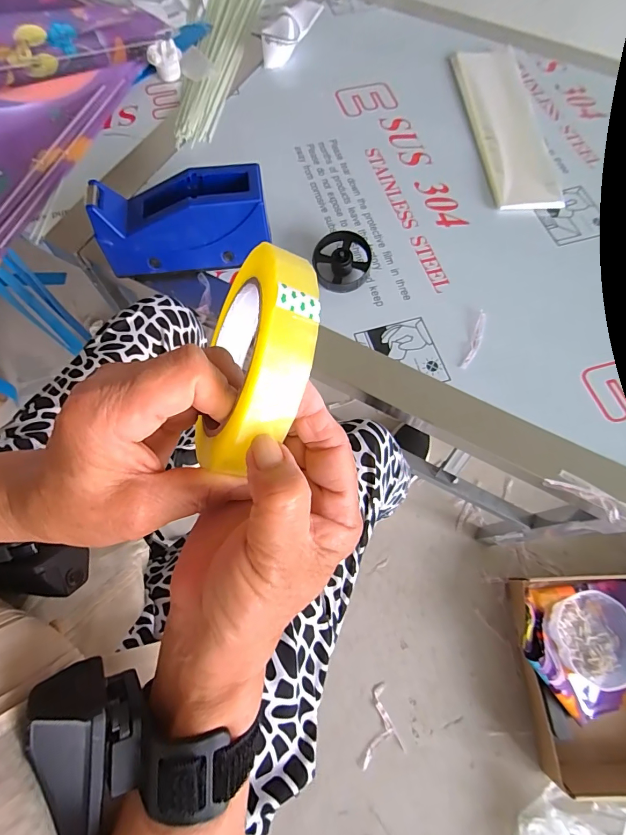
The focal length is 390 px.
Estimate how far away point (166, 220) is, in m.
0.44
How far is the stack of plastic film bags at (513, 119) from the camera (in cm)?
62.6
